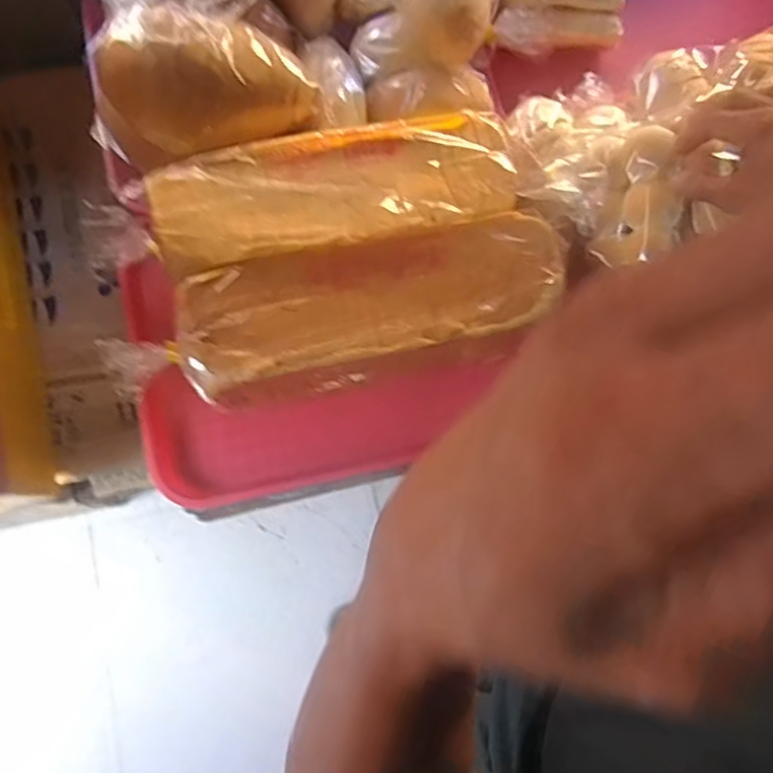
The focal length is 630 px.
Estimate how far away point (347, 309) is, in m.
0.53
